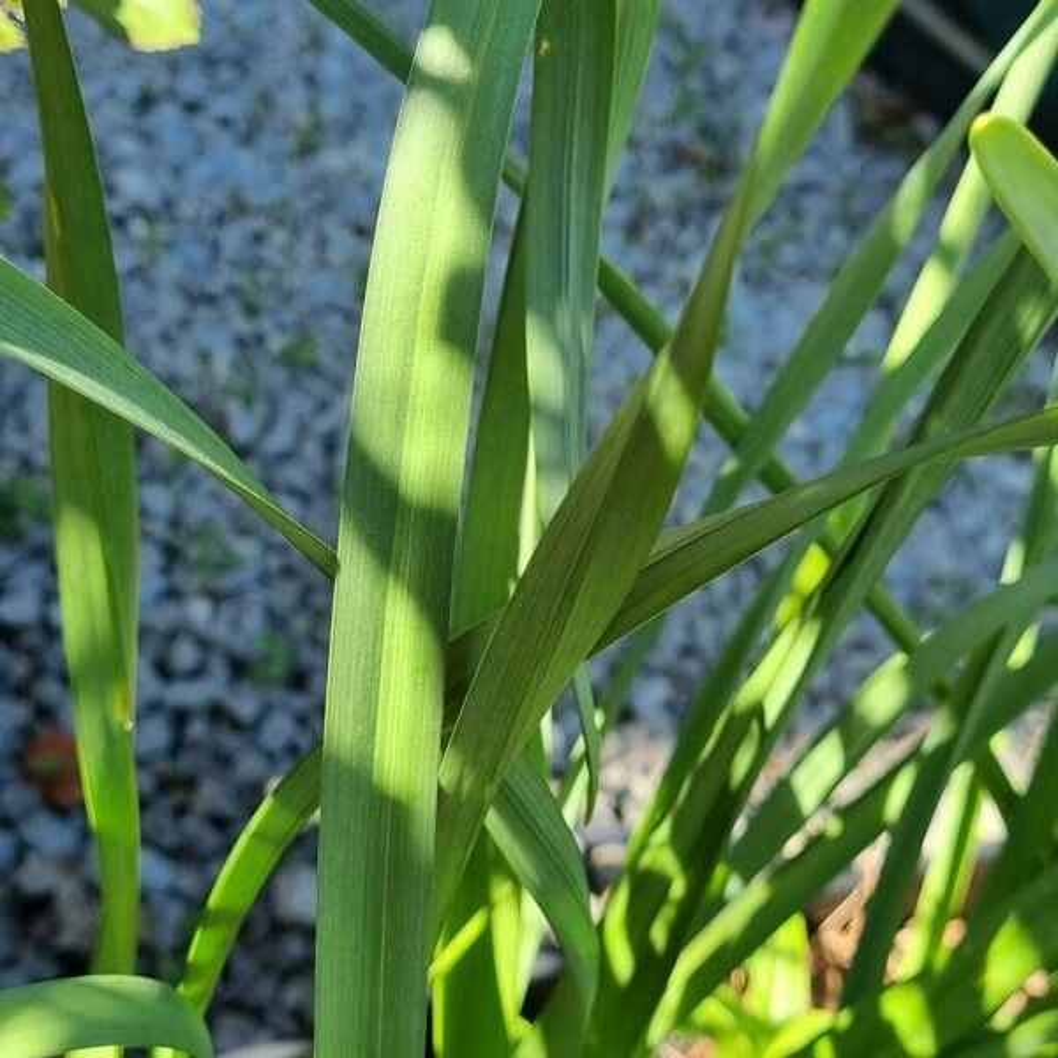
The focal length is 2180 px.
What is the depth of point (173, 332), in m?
0.962
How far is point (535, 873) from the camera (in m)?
0.413
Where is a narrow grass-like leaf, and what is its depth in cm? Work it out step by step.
Location: (475, 598)
Opposite edges: (475, 1050), (517, 224)
Span in the image = √((517 - 475)² + (1050 - 224)²) = 827 px
Actual span ≈ 18.5 cm
Distance = focal length · actual span / span in the image = 2180 · 18.5 / 827 = 48.8 cm
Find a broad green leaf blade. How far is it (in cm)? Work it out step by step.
Location: (554, 896)
Opposite edges: (522, 755), (575, 1055)
Span in the image = √((575 - 522)² + (1055 - 755)²) = 305 px
Actual span ≈ 5.8 cm
Distance = focal length · actual span / span in the image = 2180 · 5.8 / 305 = 41.5 cm
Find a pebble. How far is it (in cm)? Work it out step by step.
Location: (295, 894)
Opposite edges: (295, 864), (295, 924)
Span in the image = 924 - 864 = 60 px
Actual span ≈ 2.1 cm
Distance = focal length · actual span / span in the image = 2180 · 2.1 / 60 = 76.3 cm
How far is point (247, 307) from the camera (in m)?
0.990
